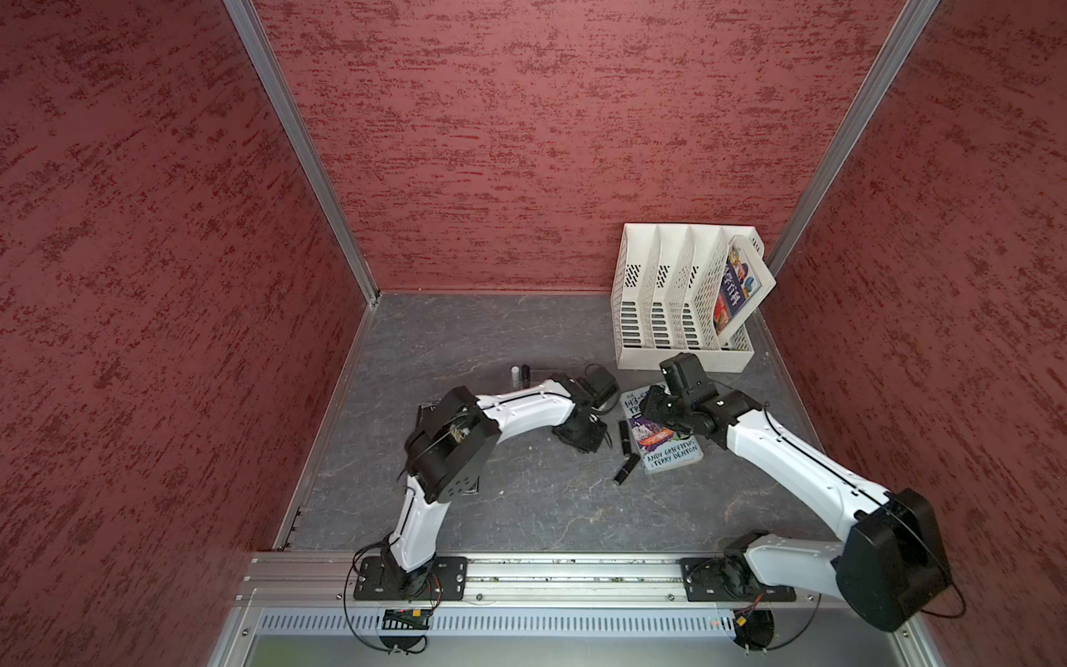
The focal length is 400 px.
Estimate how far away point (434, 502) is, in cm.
53.0
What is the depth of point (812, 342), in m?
1.03
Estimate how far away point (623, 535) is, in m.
0.81
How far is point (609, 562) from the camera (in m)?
0.79
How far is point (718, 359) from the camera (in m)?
1.03
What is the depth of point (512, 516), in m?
0.83
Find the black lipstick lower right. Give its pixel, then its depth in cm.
(619, 477), 87.2 cm
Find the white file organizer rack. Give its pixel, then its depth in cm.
(663, 291), 119.0 cm
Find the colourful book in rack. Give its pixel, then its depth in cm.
(742, 280), 97.0 cm
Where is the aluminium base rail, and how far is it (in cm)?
(579, 583), 75.8 cm
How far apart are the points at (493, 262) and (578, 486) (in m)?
0.66
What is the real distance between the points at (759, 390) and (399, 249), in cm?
104.8
